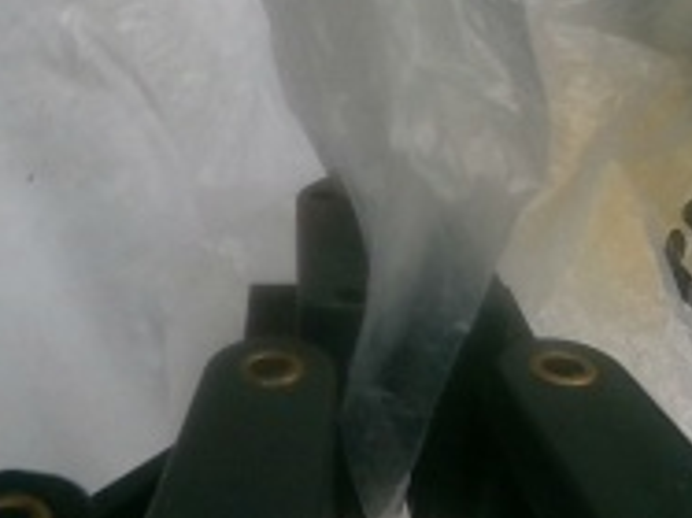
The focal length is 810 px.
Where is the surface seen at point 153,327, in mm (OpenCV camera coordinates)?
(-45, 16, 186)

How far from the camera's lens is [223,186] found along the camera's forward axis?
21.9cm

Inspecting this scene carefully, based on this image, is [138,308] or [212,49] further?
[212,49]

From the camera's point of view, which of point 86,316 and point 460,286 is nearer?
point 460,286

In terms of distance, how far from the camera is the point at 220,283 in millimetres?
200

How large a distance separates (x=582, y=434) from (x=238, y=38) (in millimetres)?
218

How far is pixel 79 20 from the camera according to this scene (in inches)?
9.21

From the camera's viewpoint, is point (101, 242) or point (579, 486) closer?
point (579, 486)

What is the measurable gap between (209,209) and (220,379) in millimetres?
144

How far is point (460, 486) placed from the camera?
83 millimetres

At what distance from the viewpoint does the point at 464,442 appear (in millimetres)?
82

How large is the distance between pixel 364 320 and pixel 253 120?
16.4 centimetres

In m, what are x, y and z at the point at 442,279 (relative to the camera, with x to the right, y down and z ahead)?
(0.010, 0.002, 0.083)

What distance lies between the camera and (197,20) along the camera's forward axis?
10.10 inches

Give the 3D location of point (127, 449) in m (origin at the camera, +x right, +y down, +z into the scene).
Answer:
(-0.045, 0.039, 0.167)

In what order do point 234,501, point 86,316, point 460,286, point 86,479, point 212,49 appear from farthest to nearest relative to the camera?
point 212,49 → point 86,316 → point 86,479 → point 460,286 → point 234,501

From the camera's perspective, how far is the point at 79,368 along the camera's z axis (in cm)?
17.2

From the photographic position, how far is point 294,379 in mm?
73

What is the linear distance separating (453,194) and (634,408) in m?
0.03

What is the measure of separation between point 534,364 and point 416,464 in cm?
1.7

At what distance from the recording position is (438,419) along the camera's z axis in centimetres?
8.3

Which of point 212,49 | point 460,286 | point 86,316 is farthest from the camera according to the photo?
point 212,49

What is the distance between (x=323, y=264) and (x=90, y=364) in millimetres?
101
